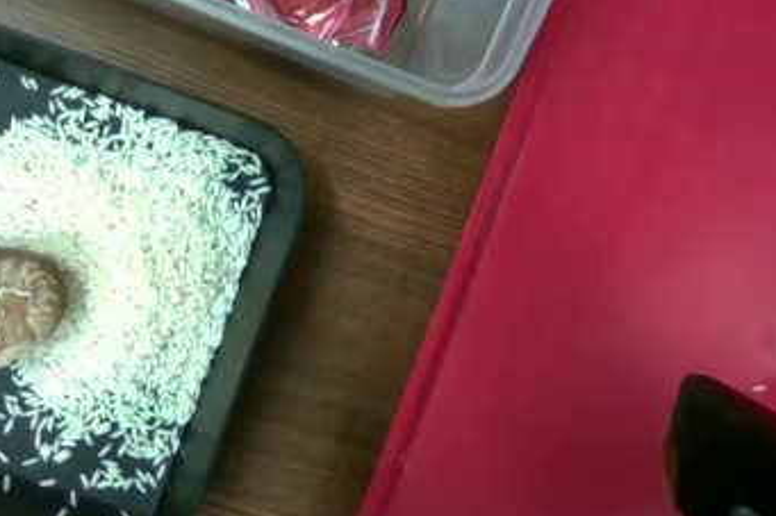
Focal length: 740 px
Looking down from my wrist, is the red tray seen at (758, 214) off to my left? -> No
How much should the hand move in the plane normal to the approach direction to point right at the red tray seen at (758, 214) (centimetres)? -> 19.4 right; 9.4 down
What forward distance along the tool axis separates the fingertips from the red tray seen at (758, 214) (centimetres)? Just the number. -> 20.6
